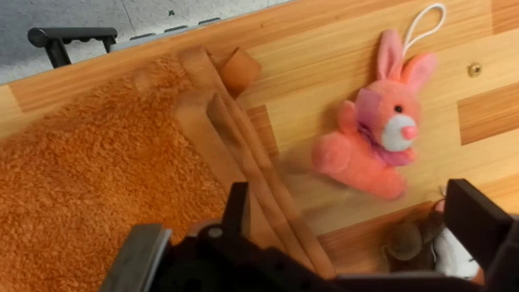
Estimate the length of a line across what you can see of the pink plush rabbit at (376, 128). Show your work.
Real size ≈ 7.5 cm
Edge pixels: (351, 185), (407, 62)
Apparent size = √((407 - 351)² + (185 - 62)²) = 135 px
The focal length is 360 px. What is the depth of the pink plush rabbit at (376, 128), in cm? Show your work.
Depth = focal length × real size / apparent size = 360 × 7.5 / 135 = 20.0 cm
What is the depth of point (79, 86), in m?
0.182
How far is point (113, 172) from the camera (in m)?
0.176
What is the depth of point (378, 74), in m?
0.196
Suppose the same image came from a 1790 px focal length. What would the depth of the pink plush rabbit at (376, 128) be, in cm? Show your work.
Depth = focal length × real size / apparent size = 1790 × 7.5 / 135 = 99.4 cm
